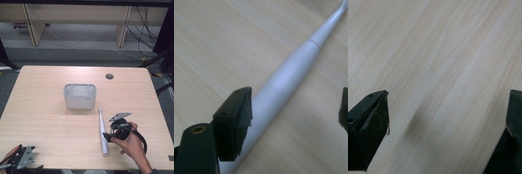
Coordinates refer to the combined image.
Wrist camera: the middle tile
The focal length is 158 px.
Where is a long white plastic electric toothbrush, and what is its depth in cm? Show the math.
Position in the image: (288, 79)
Opposite edges: (272, 74), (294, 91)
Apparent size = sqrt((294 - 272)^2 + (91 - 74)^2) = 28 px
True size: about 2.5 cm
Depth = focal length * true size / apparent size = 158 * 2.5 / 28 = 14.1 cm
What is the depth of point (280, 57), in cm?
16.8
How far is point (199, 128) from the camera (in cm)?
6.6
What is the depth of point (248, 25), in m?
0.18
